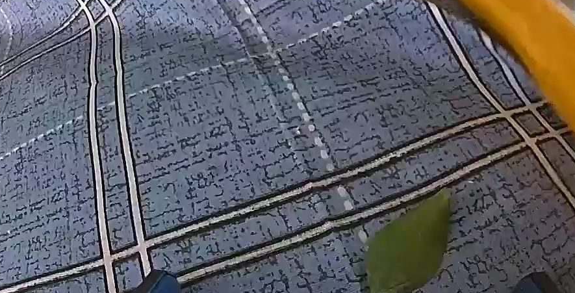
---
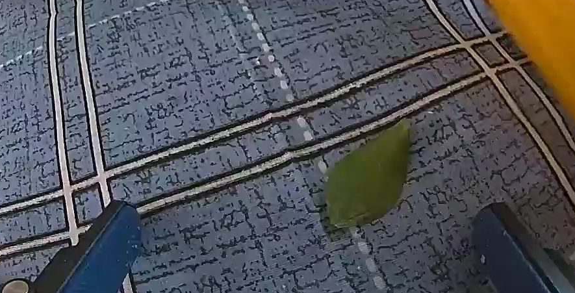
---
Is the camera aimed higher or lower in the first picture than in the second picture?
higher
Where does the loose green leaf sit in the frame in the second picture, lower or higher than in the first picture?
higher
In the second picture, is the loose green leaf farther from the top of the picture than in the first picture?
no
